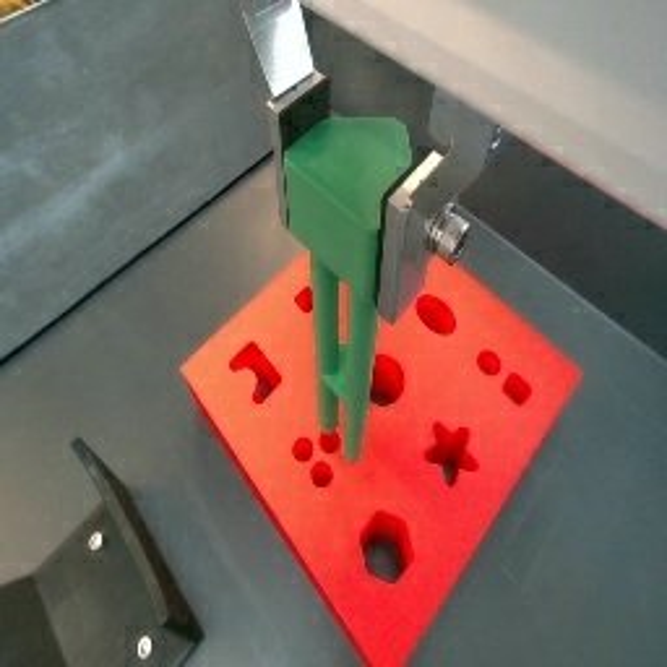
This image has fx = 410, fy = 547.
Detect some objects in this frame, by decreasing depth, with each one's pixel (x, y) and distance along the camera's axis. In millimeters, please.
red block with holes: [465, 392], 309 mm
black metal bracket: [108, 595], 292 mm

